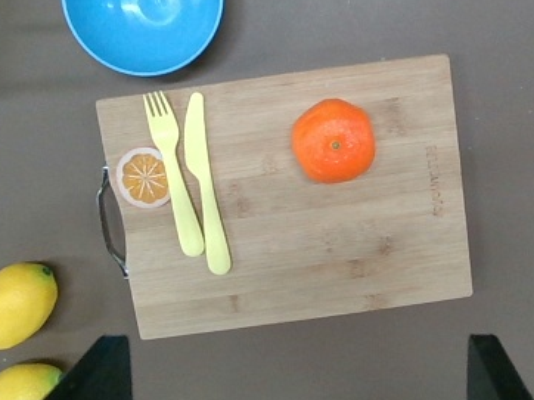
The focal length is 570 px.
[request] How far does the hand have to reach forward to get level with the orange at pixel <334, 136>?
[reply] about 31.6 centimeters
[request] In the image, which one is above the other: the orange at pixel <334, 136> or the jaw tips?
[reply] the orange at pixel <334, 136>
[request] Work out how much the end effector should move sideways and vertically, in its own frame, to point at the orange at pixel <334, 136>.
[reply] 0.8 centimeters to the right, 3.1 centimeters up
